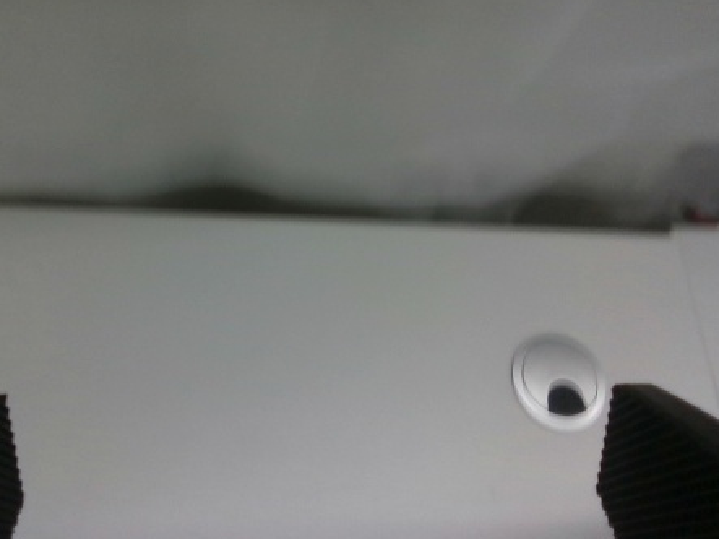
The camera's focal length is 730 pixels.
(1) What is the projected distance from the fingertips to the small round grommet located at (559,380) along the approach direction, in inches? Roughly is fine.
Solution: 11 inches ahead.
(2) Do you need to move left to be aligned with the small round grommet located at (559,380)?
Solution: no
